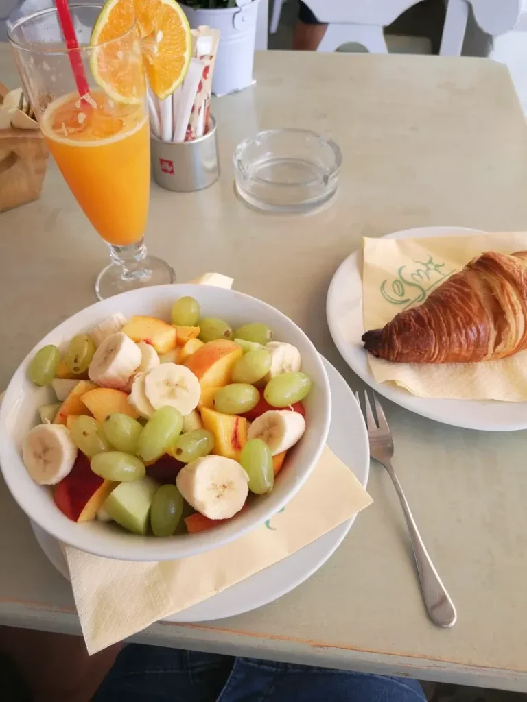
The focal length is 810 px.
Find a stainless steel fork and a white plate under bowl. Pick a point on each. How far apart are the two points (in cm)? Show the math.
Stainless steel fork: at (422, 558), depth ≈ 50.4 cm
White plate under bowl: at (298, 561), depth ≈ 49.0 cm
Offset in the image plane ≈ 7.8 cm
Depth offset = 50.4 − 49.0 = 1.4 cm
Distance = √(offset in the image plane² + depth offset²) = √(7.8² + 1.4²) = 7.9 cm
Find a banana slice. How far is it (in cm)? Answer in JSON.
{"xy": [214, 486], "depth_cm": 46.8}
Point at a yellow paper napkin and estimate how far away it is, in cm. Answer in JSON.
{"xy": [208, 572], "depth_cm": 48.1}
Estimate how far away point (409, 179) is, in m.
0.808
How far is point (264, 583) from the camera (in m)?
0.483
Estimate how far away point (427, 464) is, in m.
0.557
